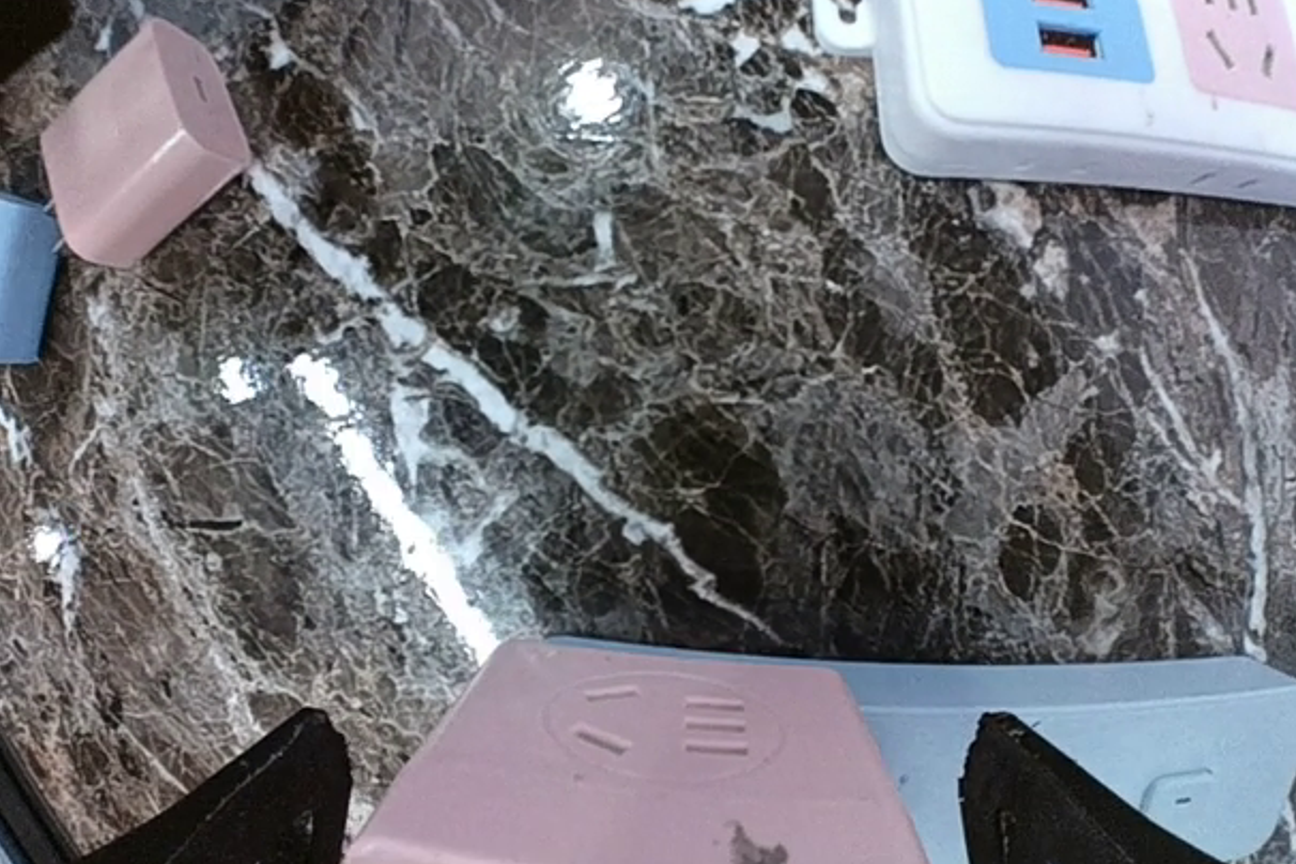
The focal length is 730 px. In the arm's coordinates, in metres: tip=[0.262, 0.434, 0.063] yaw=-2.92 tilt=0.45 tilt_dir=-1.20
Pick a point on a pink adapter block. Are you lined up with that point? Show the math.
Pink adapter block: at (587, 777)
Where the gripper would land: (676, 652)
Error right in the image ≈ -0.006 m
Error up in the image ≈ 0.009 m (measured in the arm's xy plane; from this camera angle, the point appears below the landing spot)
Image right, in the arm's axes = (cos(yaw), sin(yaw)) = (cos(-2.92), sin(-2.92)) = (-0.976, -0.220)
Image up, in the arm's axes = (-sin(yaw), cos(yaw)) = (0.220, -0.976)
Move = error right × image right + error up × image up = -0.006 × (-0.976, -0.220) + 0.009 × (0.220, -0.976) = (0.008, -0.007) m
New position = tip + move = (0.262, 0.434) + (0.008, -0.007) = (0.270, 0.427) m
Length of the move = √(0.008² + (-0.007)²) = 0.011 m
Lined up (within 0.02 m)? 0.011 < 0.02, so yes
